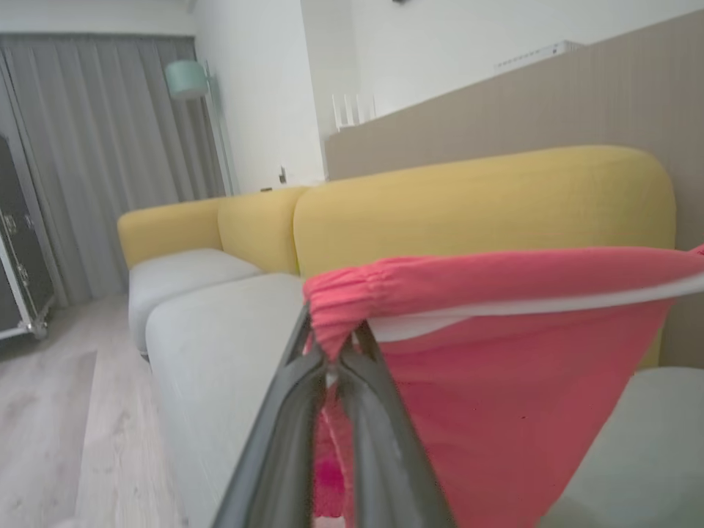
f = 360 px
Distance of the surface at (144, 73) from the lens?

2.8 metres

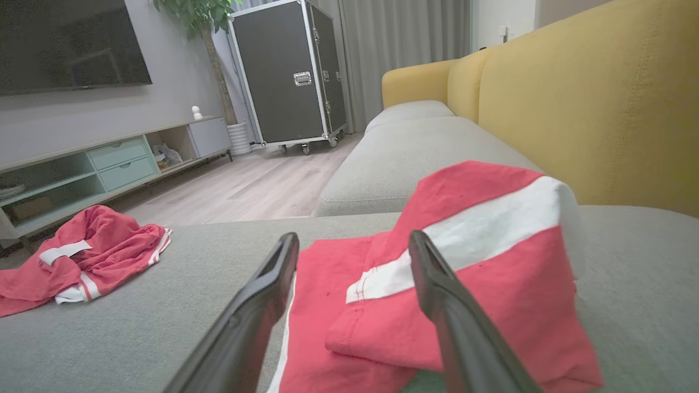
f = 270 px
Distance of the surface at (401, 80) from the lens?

2.6 metres

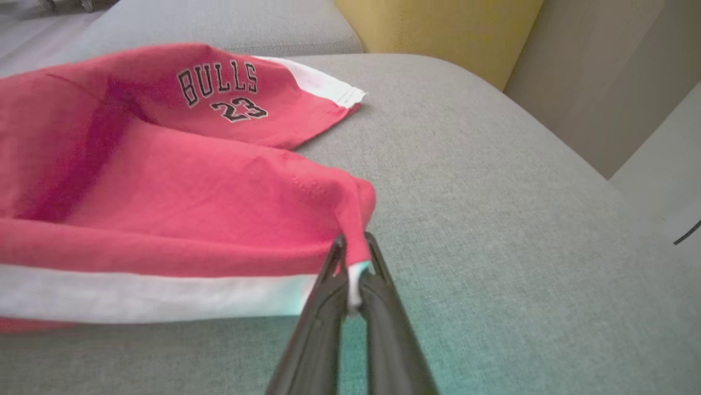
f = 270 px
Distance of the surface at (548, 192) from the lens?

0.2 metres

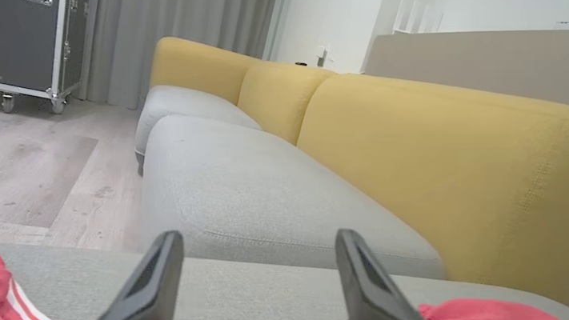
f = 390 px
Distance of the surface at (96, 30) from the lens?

3.2 metres

